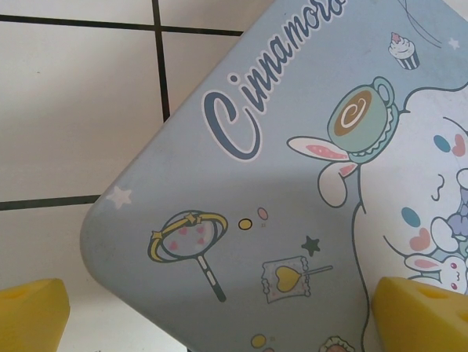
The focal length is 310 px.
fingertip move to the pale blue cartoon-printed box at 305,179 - right 2.6 cm / up 3.1 cm / forward 1.6 cm
